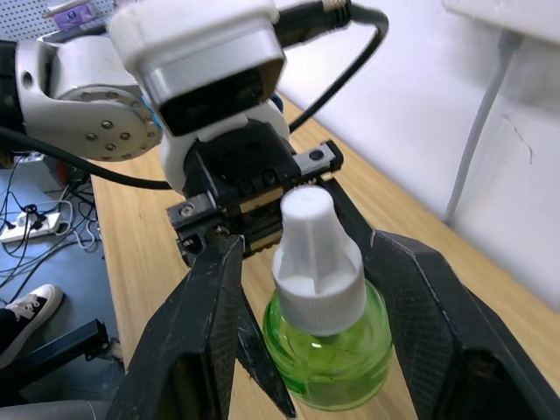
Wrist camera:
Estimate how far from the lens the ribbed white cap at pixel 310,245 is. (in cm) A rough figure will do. 9
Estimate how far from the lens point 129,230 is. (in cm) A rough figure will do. 33
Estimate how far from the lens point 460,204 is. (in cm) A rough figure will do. 31
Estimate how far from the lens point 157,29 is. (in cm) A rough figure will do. 9
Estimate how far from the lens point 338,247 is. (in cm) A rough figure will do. 9
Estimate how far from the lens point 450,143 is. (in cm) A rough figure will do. 30
